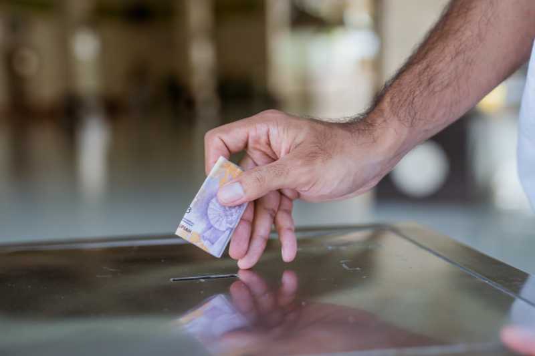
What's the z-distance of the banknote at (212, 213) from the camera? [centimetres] In this image, the depth of the banknote at (212, 213) is roughly 68.7 centimeters.
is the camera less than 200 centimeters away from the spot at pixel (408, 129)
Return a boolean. True
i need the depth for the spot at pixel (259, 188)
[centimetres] The spot at pixel (259, 188) has a depth from the camera of 65.7 centimeters.
